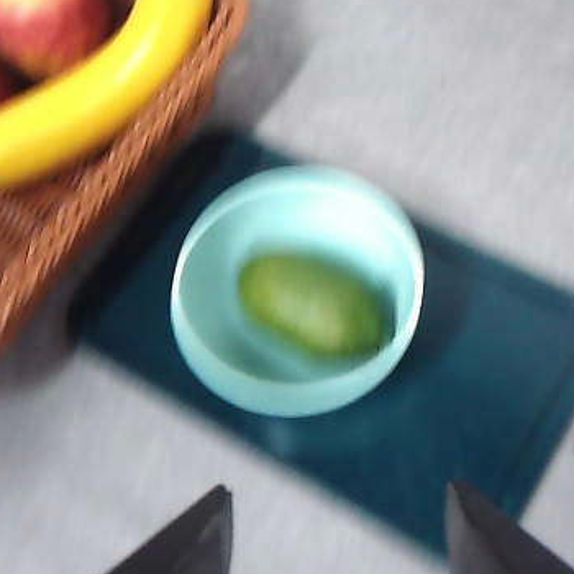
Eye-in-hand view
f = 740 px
Q: How far are the pincers' tips from the avocado at pixel (310, 305)?
A: 367 millimetres B: 146 millimetres C: 231 millimetres D: 92 millimetres
A: C
